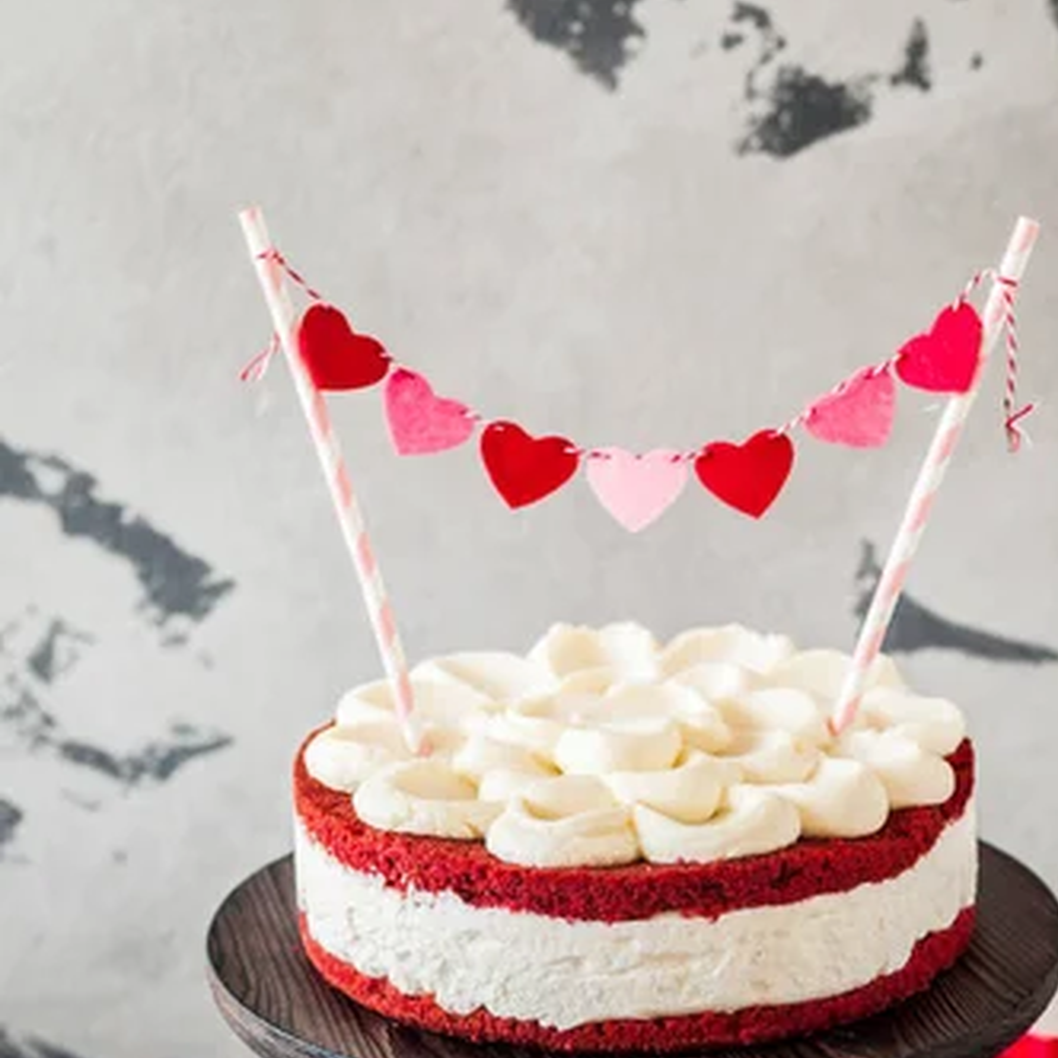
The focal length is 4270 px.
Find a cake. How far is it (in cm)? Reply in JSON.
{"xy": [638, 842], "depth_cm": 131.1}
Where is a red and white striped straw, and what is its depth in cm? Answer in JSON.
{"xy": [336, 476], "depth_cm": 136.1}
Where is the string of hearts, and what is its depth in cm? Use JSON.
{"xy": [658, 466], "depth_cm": 137.5}
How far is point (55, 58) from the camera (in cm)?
154.7
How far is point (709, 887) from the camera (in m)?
1.295
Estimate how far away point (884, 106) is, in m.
1.550
